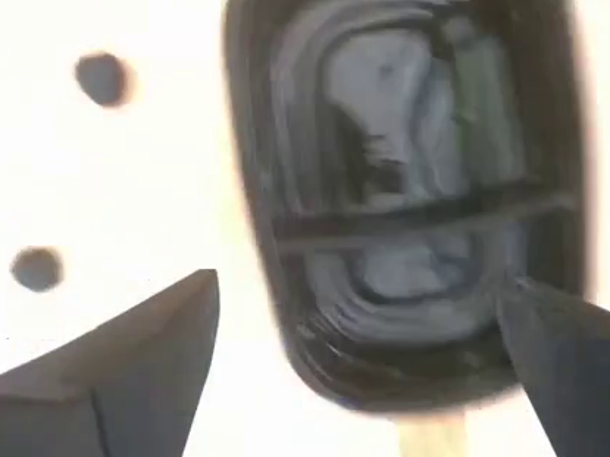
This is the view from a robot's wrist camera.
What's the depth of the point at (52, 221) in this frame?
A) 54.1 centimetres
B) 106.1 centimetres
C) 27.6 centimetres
C)
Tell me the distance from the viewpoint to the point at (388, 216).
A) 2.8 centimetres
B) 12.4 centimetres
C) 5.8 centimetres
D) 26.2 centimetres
D)
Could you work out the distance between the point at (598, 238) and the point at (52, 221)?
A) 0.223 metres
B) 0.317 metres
B)
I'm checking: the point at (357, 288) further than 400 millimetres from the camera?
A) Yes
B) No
B)
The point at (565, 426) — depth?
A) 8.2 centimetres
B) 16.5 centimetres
A)
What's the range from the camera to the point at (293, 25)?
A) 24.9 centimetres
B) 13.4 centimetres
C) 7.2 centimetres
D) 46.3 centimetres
A)
